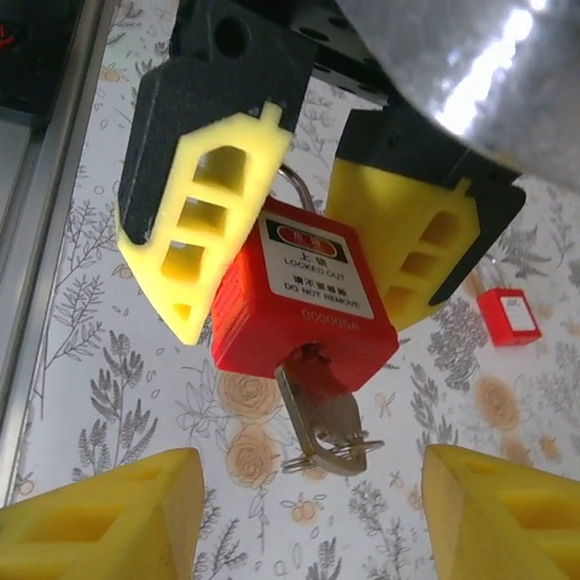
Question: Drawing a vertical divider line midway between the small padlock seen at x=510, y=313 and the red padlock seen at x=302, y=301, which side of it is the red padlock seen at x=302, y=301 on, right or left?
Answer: left

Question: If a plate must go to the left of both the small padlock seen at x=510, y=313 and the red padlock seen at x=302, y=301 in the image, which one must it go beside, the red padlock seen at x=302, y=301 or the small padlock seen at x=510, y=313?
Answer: the red padlock

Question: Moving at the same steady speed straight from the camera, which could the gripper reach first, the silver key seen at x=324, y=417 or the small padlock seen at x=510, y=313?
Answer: the silver key

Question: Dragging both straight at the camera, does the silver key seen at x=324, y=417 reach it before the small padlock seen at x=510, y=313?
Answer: yes

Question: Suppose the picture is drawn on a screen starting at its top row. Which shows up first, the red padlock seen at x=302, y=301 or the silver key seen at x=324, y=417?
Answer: the red padlock

